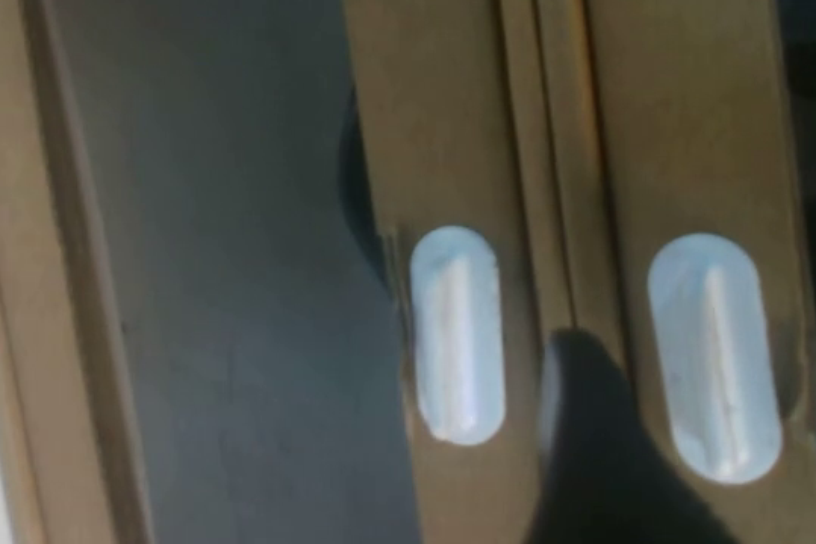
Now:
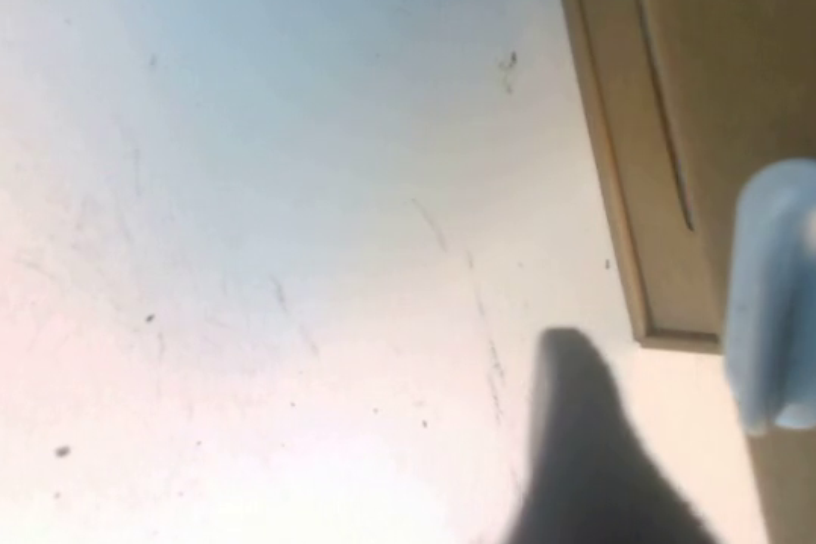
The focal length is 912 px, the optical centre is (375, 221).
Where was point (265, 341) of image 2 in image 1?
out of view
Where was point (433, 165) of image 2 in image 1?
out of view
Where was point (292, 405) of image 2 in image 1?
out of view
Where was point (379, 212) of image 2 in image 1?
out of view
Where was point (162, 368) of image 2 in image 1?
out of view
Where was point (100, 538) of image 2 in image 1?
out of view
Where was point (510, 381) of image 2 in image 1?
out of view
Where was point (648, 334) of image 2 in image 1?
out of view
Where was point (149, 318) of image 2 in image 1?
out of view
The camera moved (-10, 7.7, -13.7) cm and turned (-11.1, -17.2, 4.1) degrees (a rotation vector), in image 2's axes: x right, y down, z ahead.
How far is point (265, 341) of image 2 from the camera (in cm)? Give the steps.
In image 1: out of view, so can't triangulate
Depth ≈ 26.4 cm
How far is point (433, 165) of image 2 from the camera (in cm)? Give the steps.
In image 1: out of view, so can't triangulate
Depth ≈ 32.0 cm
